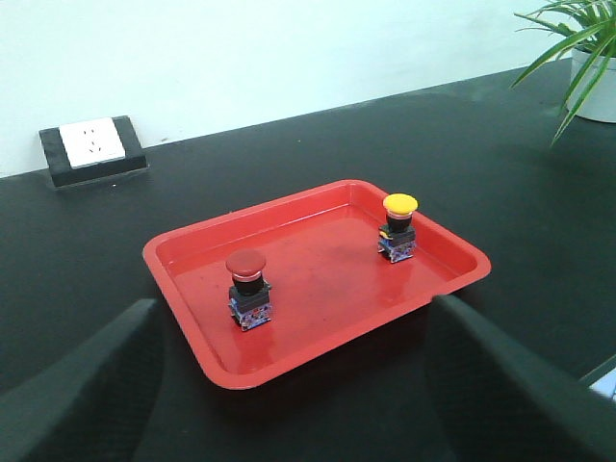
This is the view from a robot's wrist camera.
| distance, fingertips to the tray at pixel (337, 289) | 0.421 metres |
